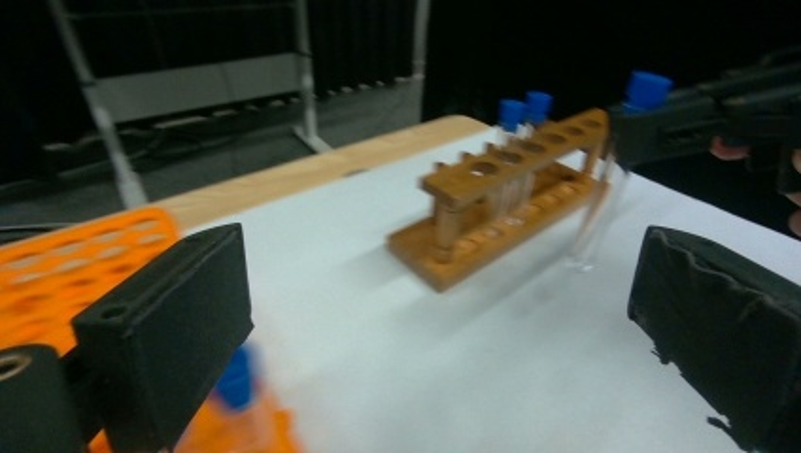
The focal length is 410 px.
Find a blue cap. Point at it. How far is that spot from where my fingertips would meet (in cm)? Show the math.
Where the fingertips would meet: at (435, 254), depth ≈ 11.4 cm
Blue cap: at (648, 85), depth ≈ 18.8 cm
Forward = object depth − fingertip depth = 18.8 − 11.4 = 7.4 cm
Right of the fingertips ≈ 10.5 cm
Down from the fingertips ≈ -7.3 cm
Distance = √(forward² + right² + down²) = √(7.4² + 10.5² + (-7.3)²) = 14.8 cm
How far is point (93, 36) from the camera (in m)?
1.504
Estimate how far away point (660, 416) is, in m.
0.240
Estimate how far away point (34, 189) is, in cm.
151.6
